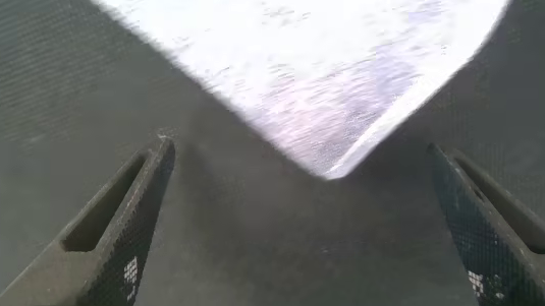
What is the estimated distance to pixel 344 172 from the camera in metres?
0.14

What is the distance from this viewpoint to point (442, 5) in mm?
116

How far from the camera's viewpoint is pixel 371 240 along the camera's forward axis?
0.493 ft

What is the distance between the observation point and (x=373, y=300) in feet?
0.54

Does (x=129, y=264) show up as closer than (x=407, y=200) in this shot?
Yes

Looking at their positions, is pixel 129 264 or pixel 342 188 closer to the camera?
pixel 129 264

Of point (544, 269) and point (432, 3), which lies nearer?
point (544, 269)

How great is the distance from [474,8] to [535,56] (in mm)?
31

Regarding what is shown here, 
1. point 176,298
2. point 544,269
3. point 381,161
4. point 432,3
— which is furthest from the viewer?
point 176,298

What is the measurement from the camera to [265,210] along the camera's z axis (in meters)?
0.14

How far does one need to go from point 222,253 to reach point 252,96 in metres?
0.07

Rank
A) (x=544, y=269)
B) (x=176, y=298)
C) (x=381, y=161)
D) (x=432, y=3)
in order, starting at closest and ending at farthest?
1. (x=544, y=269)
2. (x=432, y=3)
3. (x=381, y=161)
4. (x=176, y=298)

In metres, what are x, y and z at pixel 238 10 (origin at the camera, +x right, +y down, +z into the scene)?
(-0.011, -0.048, 0.114)

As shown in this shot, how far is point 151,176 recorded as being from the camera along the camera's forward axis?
4.09 inches

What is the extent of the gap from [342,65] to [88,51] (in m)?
0.09

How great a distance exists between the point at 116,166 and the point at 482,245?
13.3cm

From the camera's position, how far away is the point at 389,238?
0.15 metres

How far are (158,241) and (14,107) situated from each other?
3.09 inches

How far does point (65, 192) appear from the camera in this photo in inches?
5.59

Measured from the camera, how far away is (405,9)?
117 millimetres

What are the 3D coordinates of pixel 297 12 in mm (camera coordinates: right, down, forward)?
(9, -48, 115)

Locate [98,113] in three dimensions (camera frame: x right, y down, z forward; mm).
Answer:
(-68, -15, 129)

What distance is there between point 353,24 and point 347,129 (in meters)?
0.04
